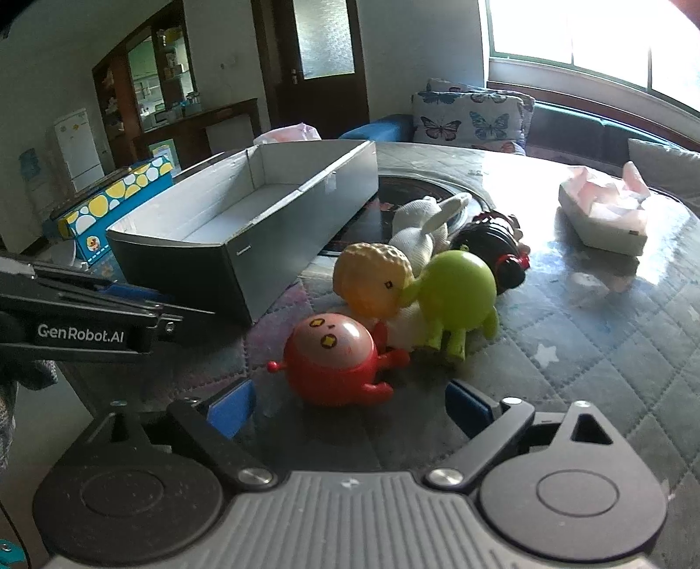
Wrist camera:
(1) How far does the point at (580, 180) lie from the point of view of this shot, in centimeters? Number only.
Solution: 28.7
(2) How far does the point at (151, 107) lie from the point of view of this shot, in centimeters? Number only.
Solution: 315.6
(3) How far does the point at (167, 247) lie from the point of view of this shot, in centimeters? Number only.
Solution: 20.5
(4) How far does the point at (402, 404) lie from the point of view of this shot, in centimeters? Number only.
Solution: 17.4
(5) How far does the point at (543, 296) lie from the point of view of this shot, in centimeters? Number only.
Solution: 22.7
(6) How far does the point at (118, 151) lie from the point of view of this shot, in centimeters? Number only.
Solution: 323.1
